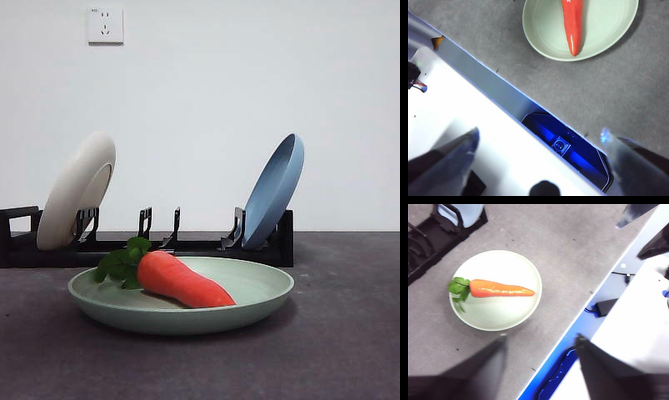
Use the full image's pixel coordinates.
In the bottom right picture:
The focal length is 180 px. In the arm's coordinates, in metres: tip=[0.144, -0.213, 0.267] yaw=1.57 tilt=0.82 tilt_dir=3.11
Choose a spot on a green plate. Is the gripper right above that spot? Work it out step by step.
Green plate: pixel (495, 310)
Spot straight below the gripper: (538, 375)
Gap right in the picture ≈ -0.095 m
Gap up in the picture ≈ 0.133 m
Picture right, in the arm's axes = (cos(yaw), sin(yaw)) = (cos(1.57), sin(1.57)) = (0.001, 1.000)
Picture up, in the arm's axes = (-sin(yaw), cos(yaw)) = (-1.000, 0.001)
Move = gap right · picture right + gap up · picture up = -0.095 · (0.001, 1.000) + 0.133 · (-1.000, 0.001) = (-0.133, -0.095) m
Goal = tip + move = (0.144, -0.213) + (-0.133, -0.095) = (0.011, -0.308) m
Distance to move = √((-0.133)² + (-0.095)²) = 0.163 m
Lined up (within 0.02 m)? 0.163 ≥ 0.02, so no
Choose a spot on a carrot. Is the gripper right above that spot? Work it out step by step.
Carrot: pixel (501, 289)
Spot straight below the gripper: (538, 375)
Gap right in the picture ≈ -0.081 m
Gap up in the picture ≈ 0.172 m
Picture right, in the arm's axes = (cos(yaw), sin(yaw)) = (cos(1.57), sin(1.57)) = (0.001, 1.000)
Picture up, in the arm's axes = (-sin(yaw), cos(yaw)) = (-1.000, 0.001)
Move = gap right · picture right + gap up · picture up = -0.081 · (0.001, 1.000) + 0.172 · (-1.000, 0.001) = (-0.172, -0.081) m
Goal = tip + move = (0.144, -0.213) + (-0.172, -0.081) = (-0.028, -0.294) m
Distance to move = √((-0.172)² + (-0.081)²) = 0.190 m
Lined up (within 0.02 m)? 0.190 ≥ 0.02, so no
